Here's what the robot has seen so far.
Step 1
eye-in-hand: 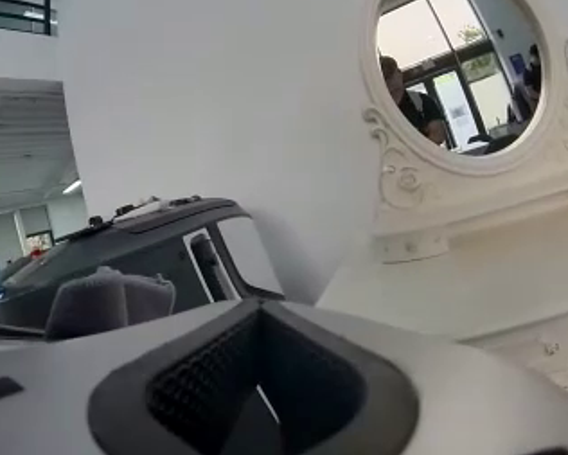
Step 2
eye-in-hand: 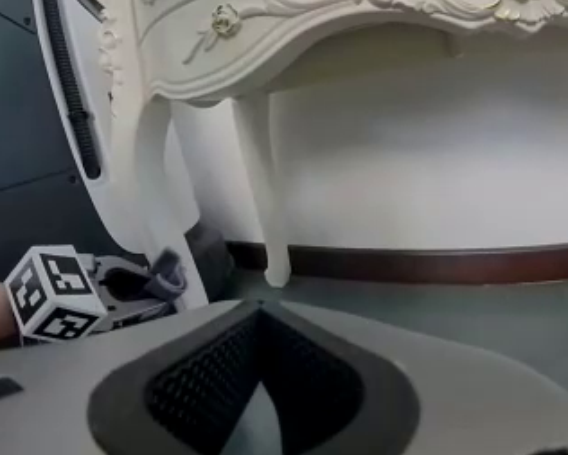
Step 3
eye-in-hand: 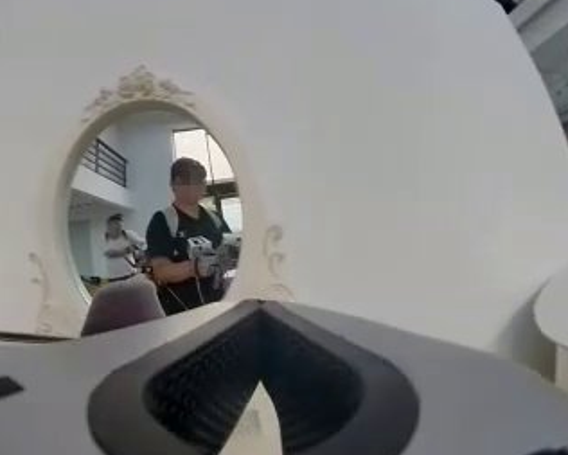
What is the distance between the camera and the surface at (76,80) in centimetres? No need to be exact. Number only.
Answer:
53
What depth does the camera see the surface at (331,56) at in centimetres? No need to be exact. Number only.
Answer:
68
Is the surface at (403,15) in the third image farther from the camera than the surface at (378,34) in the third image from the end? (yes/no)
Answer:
yes
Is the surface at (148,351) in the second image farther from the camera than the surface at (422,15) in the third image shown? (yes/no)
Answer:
no
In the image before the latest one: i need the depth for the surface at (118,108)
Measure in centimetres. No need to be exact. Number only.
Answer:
31
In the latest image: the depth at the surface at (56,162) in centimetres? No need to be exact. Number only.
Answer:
53
